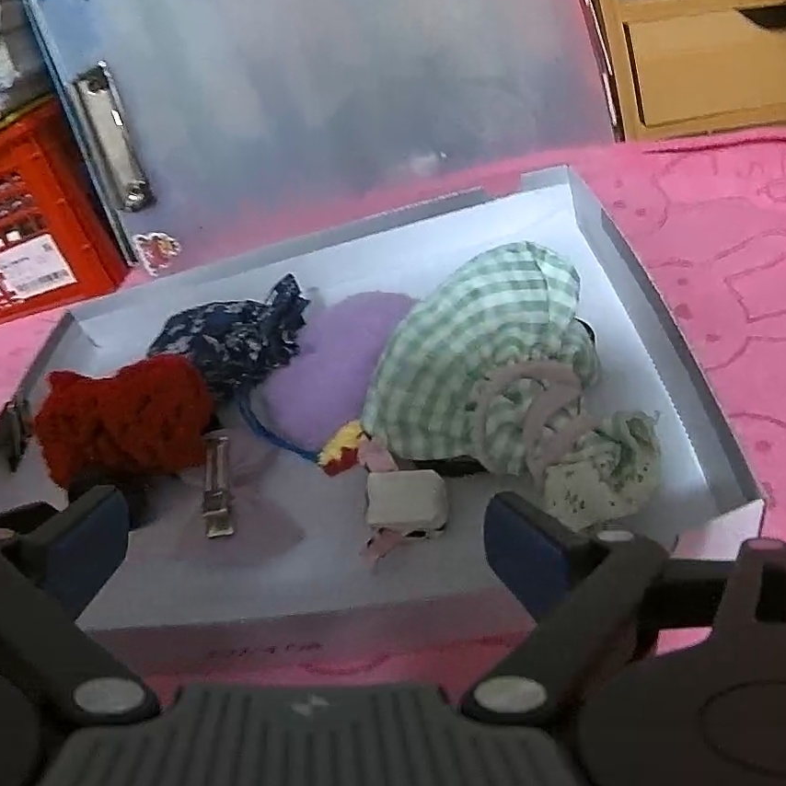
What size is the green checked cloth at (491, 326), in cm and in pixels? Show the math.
Actual size ≈ 6.7 cm
Endpoints: (467, 456), (507, 245)
Apparent size = √((507 − 467)² + (456 − 245)²) = 215 px
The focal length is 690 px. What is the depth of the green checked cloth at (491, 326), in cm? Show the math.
Distance from the camera = focal length × actual size ÷ apparent size = 690 × 6.7 ÷ 215 = 21.5 cm
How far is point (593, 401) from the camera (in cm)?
24.0
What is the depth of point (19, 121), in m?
0.414
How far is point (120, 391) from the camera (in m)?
0.262
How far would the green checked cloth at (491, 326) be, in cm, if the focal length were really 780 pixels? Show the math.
Distance from the camera = focal length × actual size ÷ apparent size = 780 × 6.7 ÷ 215 = 24.3 cm
